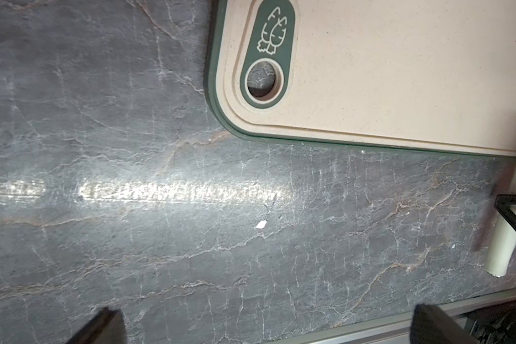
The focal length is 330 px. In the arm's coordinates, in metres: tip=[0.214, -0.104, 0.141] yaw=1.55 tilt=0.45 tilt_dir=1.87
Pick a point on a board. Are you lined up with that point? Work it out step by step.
Board: at (410, 1)
Going straight down, the gripper lands at: (183, 157)
Gap right in the picture ≈ 0.169 m
Gap up in the picture ≈ 0.090 m
Picture right, in the arm's axes = (cos(yaw), sin(yaw)) = (cos(1.55), sin(1.55)) = (0.021, 1.000)
Picture up, in the arm's axes = (-sin(yaw), cos(yaw)) = (-1.000, 0.021)
Move = gap right * picture right + gap up * picture up = 0.169 * (0.021, 1.000) + 0.090 * (-1.000, 0.021) = (-0.086, 0.171) m
Goal = tip + move = (0.214, -0.104) + (-0.086, 0.171) = (0.128, 0.067) m
Length of the move = sqrt((-0.086)^2 + 0.171^2) = 0.191 m
Lined up (within 0.02 m)? 0.191 >= 0.02, so no
